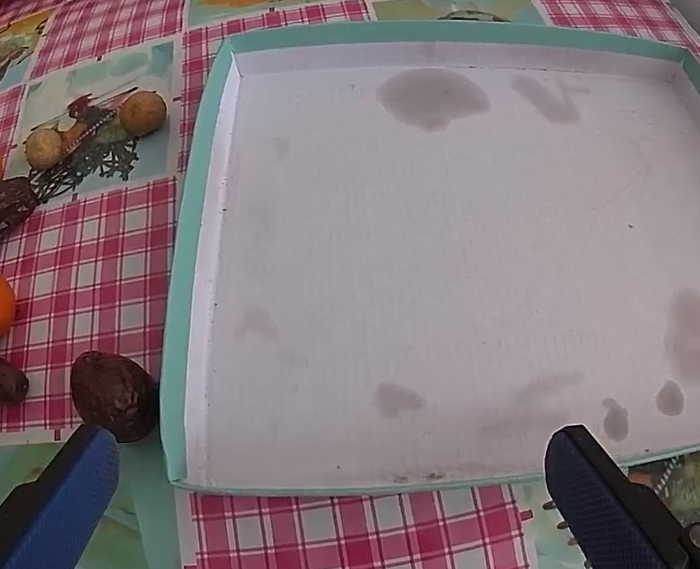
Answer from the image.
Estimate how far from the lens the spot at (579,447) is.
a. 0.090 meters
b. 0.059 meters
a
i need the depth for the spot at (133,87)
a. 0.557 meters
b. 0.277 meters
b
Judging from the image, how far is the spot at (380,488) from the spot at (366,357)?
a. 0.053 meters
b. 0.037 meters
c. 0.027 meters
a
